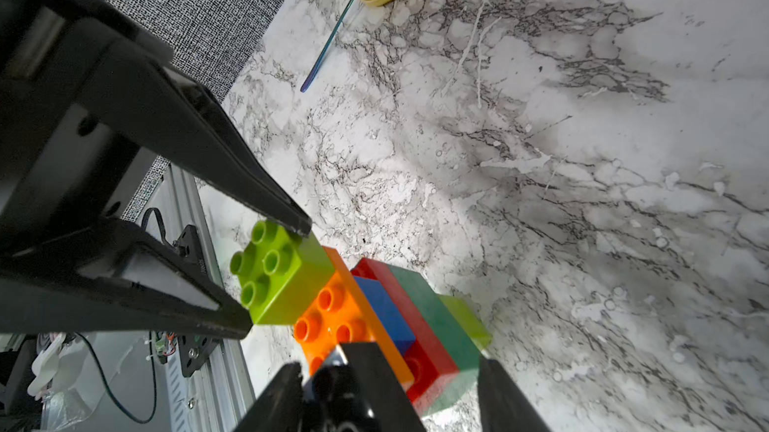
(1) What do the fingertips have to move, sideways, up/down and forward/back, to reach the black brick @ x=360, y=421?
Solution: 8 millimeters left / 1 millimeter down / 9 millimeters back
